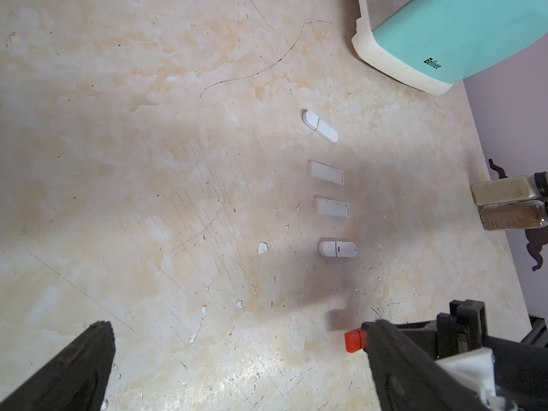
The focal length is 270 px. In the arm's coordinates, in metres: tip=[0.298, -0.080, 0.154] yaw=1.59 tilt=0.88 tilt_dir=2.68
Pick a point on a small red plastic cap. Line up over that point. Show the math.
Small red plastic cap: pixel (356, 338)
Spot straight below the gripper: (151, 300)
Error right in the picture ≈ 0.207 m
Error up in the picture ≈ -0.043 m
Picture right, in the arm's axes = (cos(yaw), sin(yaw)) = (cos(1.59), sin(1.59)) = (-0.019, 1.000)
Picture up, in the arm's axes = (-sin(yaw), cos(yaw)) = (-1.000, -0.019)
Move = error right × picture right + error up × picture up = 0.207 × (-0.019, 1.000) + (-0.043) × (-1.000, -0.019) = (0.039, 0.208) m
Goal = tip + move = (0.298, -0.080) + (0.039, 0.208) = (0.337, 0.128) m
Distance to move = √(0.039² + 0.208²) = 0.212 m
Lined up before the move (within 0.02 m)? 0.212 ≥ 0.02, so no
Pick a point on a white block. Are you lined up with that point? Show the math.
White block: pixel (321, 172)
Spot straight below the gripper: (151, 300)
Error right in the picture ≈ 0.193 m
Error up in the picture ≈ 0.129 m
Picture right, in the arm's axes = (cos(yaw), sin(yaw)) = (cos(1.59), sin(1.59)) = (-0.019, 1.000)
Picture up, in the arm's axes = (-sin(yaw), cos(yaw)) = (-1.000, -0.019)
Move = error right × picture right + error up × picture up = 0.193 × (-0.019, 1.000) + 0.129 × (-1.000, -0.019) = (-0.133, 0.191) m
Goal = tip + move = (0.298, -0.080) + (-0.133, 0.191) = (0.165, 0.111) m
Distance to move = √((-0.133)² + 0.191²) = 0.233 m
Lined up (within 0.02 m)? 0.233 ≥ 0.02, so no
